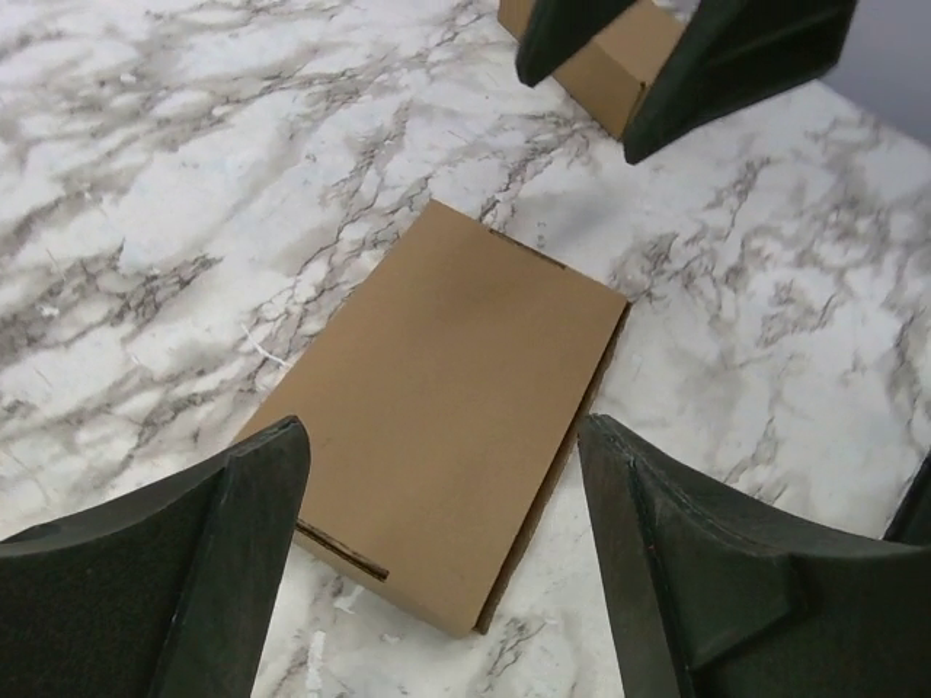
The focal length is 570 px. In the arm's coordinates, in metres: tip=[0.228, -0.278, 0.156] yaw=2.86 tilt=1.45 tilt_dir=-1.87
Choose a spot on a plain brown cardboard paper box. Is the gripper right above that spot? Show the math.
Plain brown cardboard paper box: at (441, 391)
Going straight down, the gripper lands at: (416, 542)
Offset right in the picture ≈ 0.009 m
Offset up in the picture ≈ 0.072 m
Picture right, in the arm's axes = (cos(yaw), sin(yaw)) = (cos(2.86), sin(2.86)) = (-0.961, 0.278)
Picture up, in the arm's axes = (-sin(yaw), cos(yaw)) = (-0.278, -0.961)
Move = offset right × picture right + offset up × picture up = 0.009 × (-0.961, 0.278) + 0.072 × (-0.278, -0.961) = (-0.029, -0.067) m
Target = tip + move = (0.228, -0.278) + (-0.029, -0.067) = (0.199, -0.345) m
Length of the move = √((-0.029)² + (-0.067)²) = 0.073 m
Lined up (within 0.02 m)? 0.073 ≥ 0.02, so no
